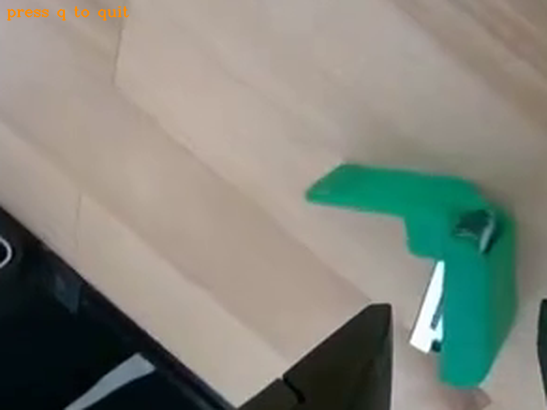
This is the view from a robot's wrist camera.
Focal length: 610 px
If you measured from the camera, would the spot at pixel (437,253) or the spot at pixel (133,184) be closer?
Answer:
the spot at pixel (437,253)
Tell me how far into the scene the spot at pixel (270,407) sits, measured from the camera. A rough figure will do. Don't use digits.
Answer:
seven centimetres
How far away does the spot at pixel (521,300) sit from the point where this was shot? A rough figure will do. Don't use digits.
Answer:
thirteen centimetres
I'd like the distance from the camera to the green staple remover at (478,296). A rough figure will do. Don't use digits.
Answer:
eleven centimetres
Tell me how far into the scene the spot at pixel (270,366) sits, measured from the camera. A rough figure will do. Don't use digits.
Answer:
twenty-one centimetres
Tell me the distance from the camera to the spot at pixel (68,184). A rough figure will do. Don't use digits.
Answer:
twenty-two centimetres
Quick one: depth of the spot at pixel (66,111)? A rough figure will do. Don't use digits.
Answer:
twenty centimetres
